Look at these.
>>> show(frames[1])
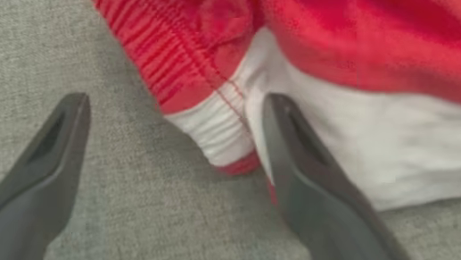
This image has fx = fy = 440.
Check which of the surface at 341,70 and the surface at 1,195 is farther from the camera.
The surface at 341,70.
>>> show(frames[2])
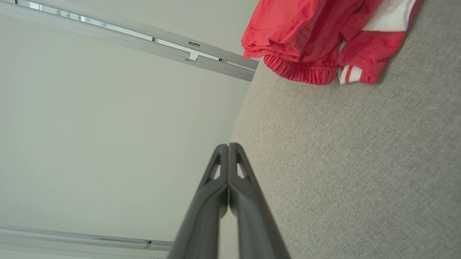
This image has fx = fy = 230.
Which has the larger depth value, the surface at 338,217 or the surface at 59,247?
The surface at 59,247.
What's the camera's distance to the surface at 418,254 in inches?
5.4 inches.
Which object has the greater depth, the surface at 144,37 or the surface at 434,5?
The surface at 144,37.
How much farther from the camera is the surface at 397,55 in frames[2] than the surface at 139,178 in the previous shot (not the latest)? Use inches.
1.4 inches.
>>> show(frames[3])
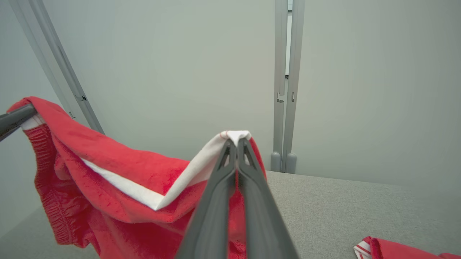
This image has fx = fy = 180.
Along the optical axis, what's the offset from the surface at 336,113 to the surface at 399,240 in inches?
-12.3 inches.
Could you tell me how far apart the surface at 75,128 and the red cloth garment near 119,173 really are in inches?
3.0 inches.
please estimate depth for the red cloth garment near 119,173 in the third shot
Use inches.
6.3 inches.
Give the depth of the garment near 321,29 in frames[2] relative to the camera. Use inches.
7.2 inches.
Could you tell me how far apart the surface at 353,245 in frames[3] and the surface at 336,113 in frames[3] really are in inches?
17.0 inches.
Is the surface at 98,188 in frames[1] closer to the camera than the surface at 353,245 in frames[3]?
Yes.
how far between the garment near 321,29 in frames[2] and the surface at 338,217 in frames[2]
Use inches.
6.1 inches.
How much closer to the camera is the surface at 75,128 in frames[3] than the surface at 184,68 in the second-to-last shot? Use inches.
22.2 inches.
